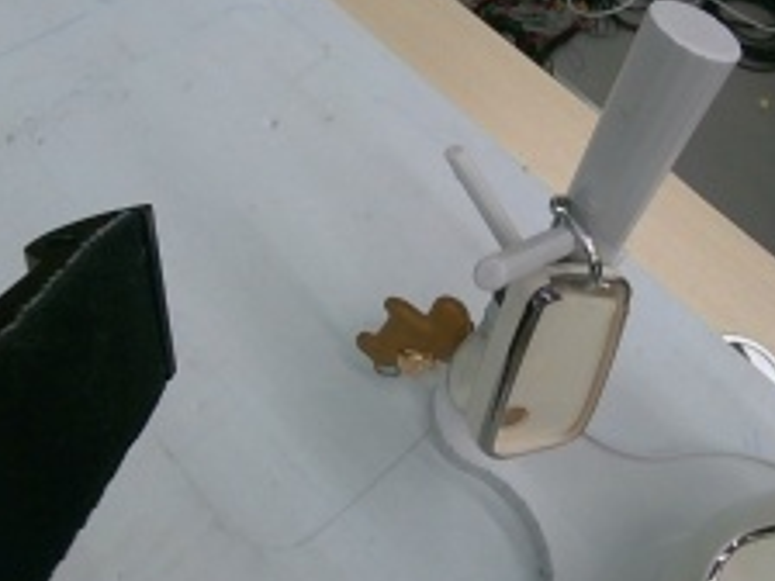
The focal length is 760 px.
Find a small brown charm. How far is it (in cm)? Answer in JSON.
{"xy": [420, 337], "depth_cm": 35.2}
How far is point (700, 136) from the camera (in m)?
1.316
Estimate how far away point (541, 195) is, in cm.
43.2
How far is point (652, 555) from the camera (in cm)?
32.0
